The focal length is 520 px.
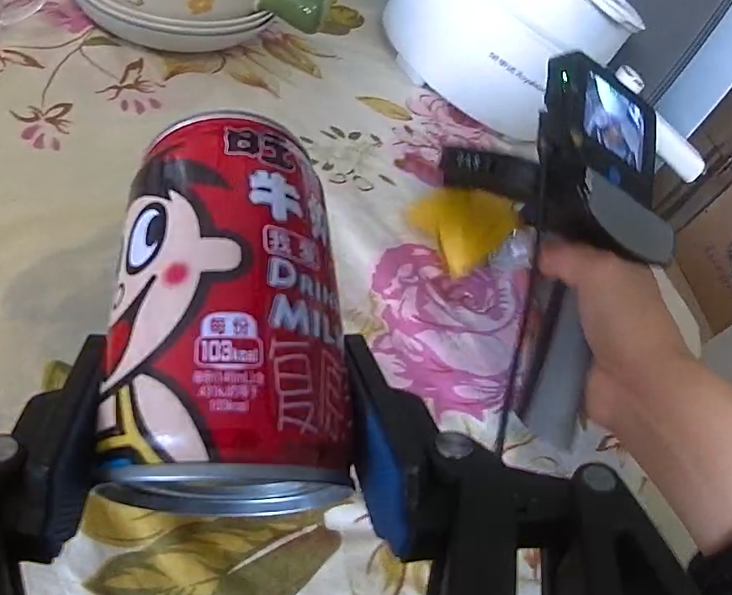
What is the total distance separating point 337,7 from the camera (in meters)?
0.47

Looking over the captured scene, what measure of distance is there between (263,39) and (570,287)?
0.30m

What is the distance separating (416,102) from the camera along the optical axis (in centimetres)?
43.5

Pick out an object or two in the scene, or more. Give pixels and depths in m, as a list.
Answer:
- red can [234,295]: 0.094 m

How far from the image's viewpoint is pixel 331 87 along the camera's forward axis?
1.269 ft

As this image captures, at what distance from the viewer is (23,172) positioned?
22.2 cm

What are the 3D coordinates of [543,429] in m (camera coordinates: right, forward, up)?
(0.092, 0.247, -0.067)

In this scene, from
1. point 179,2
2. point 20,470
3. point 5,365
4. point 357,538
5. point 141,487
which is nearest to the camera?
point 20,470

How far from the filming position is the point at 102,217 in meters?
0.24

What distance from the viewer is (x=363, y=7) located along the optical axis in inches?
19.42

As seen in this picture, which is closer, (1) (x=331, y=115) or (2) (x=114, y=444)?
(2) (x=114, y=444)

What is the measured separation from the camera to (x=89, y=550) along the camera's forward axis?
0.17 m

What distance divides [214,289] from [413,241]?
256mm

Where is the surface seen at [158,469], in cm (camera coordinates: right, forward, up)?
(-3.3, 8.0, -3.0)

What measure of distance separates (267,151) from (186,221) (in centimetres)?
2.7

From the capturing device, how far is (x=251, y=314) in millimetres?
94

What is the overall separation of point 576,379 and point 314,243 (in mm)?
189

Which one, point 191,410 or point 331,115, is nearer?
point 191,410
